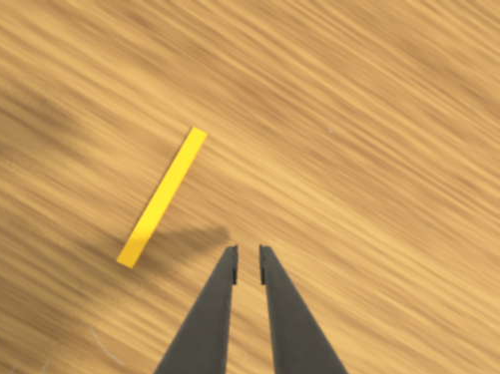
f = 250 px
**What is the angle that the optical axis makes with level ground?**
Around 76°

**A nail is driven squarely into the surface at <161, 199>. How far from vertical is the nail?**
Around 1°

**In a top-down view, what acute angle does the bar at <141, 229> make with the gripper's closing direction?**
Around 63°

